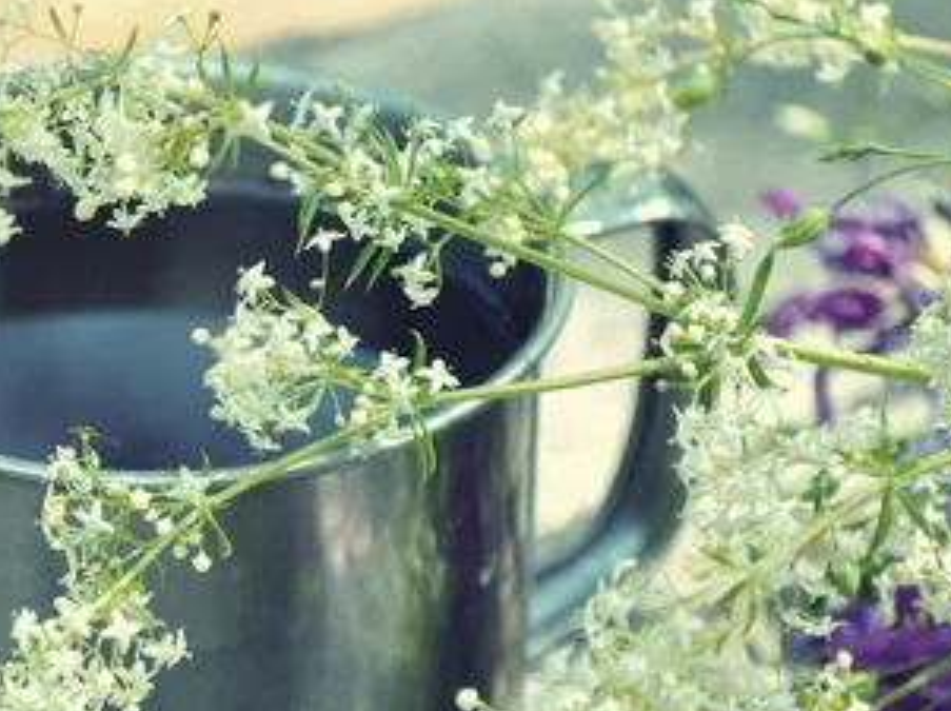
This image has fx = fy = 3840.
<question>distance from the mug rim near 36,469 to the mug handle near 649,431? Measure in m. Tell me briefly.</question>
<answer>About 0.101 metres apart.</answer>
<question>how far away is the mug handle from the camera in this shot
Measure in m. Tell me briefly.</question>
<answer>Somewhere near 0.433 metres.</answer>
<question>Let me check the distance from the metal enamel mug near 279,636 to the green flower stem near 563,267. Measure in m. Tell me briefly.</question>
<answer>approx 0.049 metres</answer>
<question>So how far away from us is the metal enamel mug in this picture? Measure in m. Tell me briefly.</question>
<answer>Around 0.371 metres.</answer>
